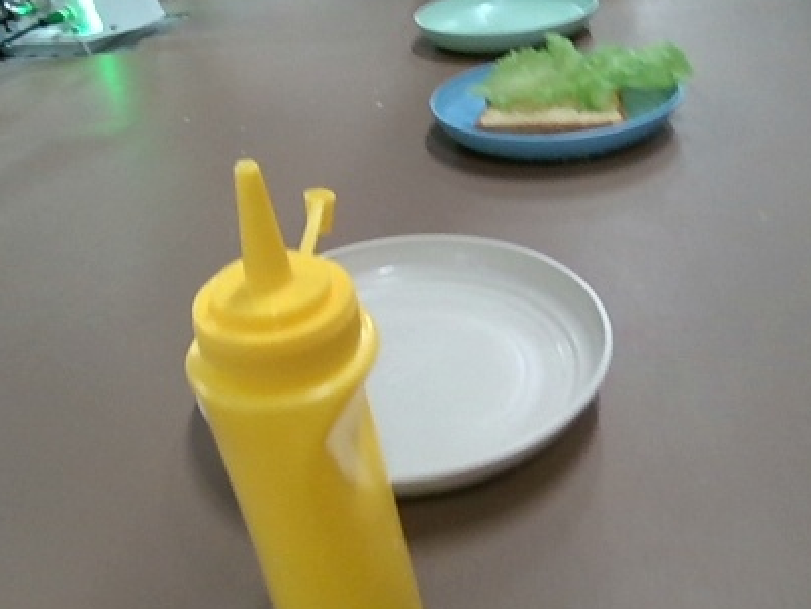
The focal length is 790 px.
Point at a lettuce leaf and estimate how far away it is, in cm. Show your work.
Pixel: (545, 77)
Edge pixels: (492, 72), (690, 72)
Size in the image = 690 - 492 = 198 px
Real size ≈ 15.4 cm
Distance from the camera = focal length × real size / size in the image = 790 × 15.4 / 198 = 61.4 cm
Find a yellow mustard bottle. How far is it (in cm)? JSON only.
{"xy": [280, 361], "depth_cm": 17.1}
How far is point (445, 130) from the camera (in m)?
0.604
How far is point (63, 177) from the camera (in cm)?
66.8
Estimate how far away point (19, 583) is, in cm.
31.3
